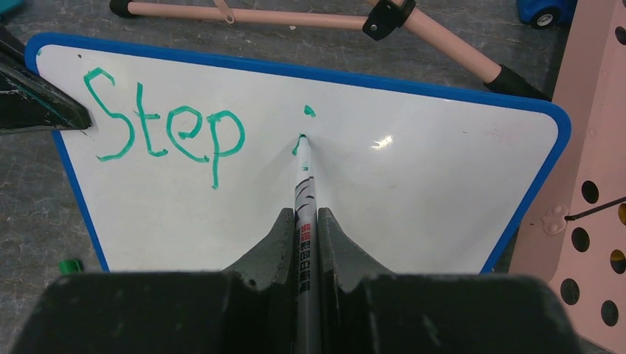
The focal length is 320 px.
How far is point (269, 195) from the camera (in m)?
0.207
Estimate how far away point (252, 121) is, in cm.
18.1
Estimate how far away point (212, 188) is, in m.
0.211
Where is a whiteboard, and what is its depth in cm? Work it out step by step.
Location: (421, 184)
Edges: (58, 148), (525, 211)
Apparent span = sqrt((525 - 58)**2 + (211 - 148)**2) = 471 px
Physical span ~ 29.6 cm
Distance = focal length * physical span / apparent span = 320 * 29.6 / 471 = 20.1 cm
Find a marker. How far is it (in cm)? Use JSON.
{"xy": [303, 184], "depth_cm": 15.2}
